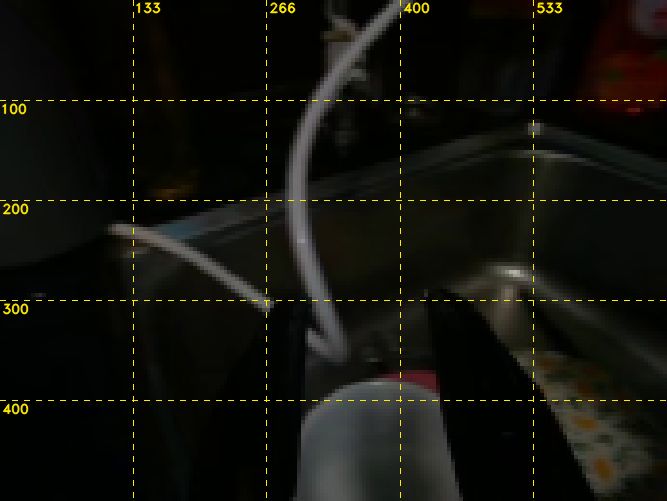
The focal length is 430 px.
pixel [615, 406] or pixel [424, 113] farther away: pixel [424, 113]
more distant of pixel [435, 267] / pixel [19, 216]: pixel [435, 267]
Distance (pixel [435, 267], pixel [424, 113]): 0.19 meters
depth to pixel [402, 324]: 0.53 meters
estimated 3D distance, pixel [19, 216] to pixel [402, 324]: 0.41 meters
